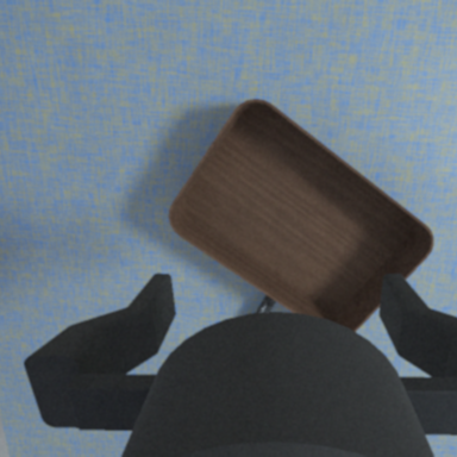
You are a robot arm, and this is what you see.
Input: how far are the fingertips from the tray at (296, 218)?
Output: approximately 15.8 centimeters
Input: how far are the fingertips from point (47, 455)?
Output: approximately 43.1 centimeters
